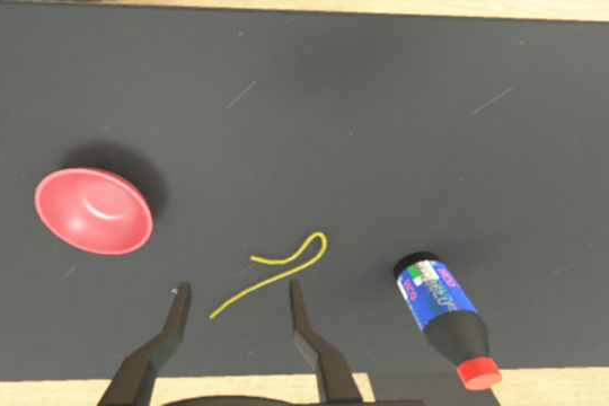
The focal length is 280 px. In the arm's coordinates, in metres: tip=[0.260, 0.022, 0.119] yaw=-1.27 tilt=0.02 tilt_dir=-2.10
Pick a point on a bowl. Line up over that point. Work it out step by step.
Bowl: at (94, 210)
Where the gripper would land: (247, 152)
Error right in the picture ≈ -0.151 m
Error up in the picture ≈ -0.058 m
Picture right, in the arm's axes = (cos(yaw), sin(yaw)) = (cos(-1.27), sin(-1.27)) = (0.296, -0.955)
Picture up, in the arm's axes = (-sin(yaw), cos(yaw)) = (0.955, 0.296)
Move = error right · picture right + error up · picture up = -0.151 · (0.296, -0.955) + (-0.058) · (0.955, 0.296) = (-0.100, 0.127) m
Target = tip + move = (0.260, 0.022) + (-0.100, 0.127) = (0.160, 0.149) m
Distance to move = √((-0.100)² + 0.127²) = 0.162 m
Already lined up (within 0.02 m)? 0.162 ≥ 0.02, so no
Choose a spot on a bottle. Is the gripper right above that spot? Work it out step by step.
Bottle: at (447, 318)
Where the gripper would land: (247, 152)
Error right in the picture ≈ 0.184 m
Error up in the picture ≈ -0.135 m
Picture right, in the arm's axes = (cos(yaw), sin(yaw)) = (cos(-1.27), sin(-1.27)) = (0.296, -0.955)
Picture up, in the arm's axes = (-sin(yaw), cos(yaw)) = (0.955, 0.296)
Move = error right · picture right + error up · picture up = 0.184 · (0.296, -0.955) + (-0.135) · (0.955, 0.296) = (-0.074, -0.216) m
Target = tip + move = (0.260, 0.022) + (-0.074, -0.216) = (0.186, -0.194) m
Distance to move = √((-0.074)² + (-0.216)²) = 0.228 m
Lined up (within 0.02 m)? 0.228 ≥ 0.02, so no
